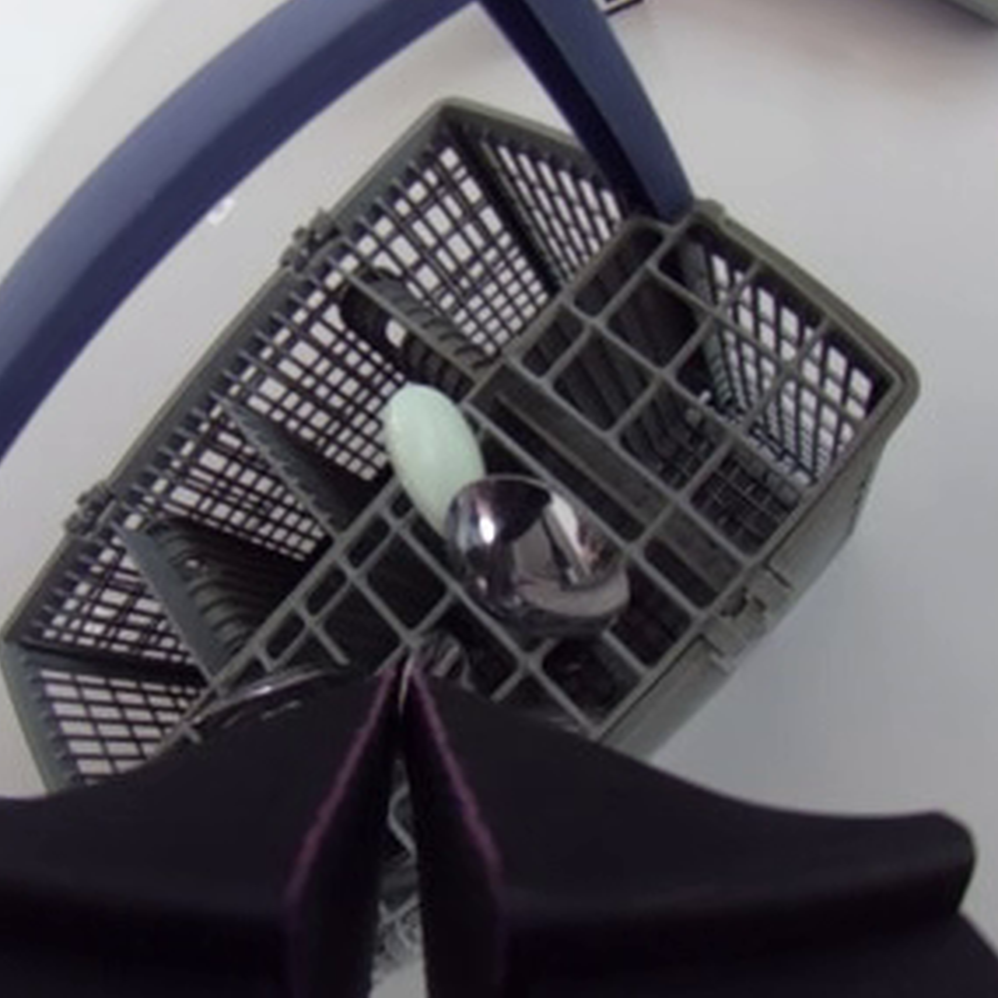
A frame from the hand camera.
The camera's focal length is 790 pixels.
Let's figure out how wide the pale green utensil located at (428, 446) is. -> 0.7 inches
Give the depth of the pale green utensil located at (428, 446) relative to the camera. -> 4.7 inches
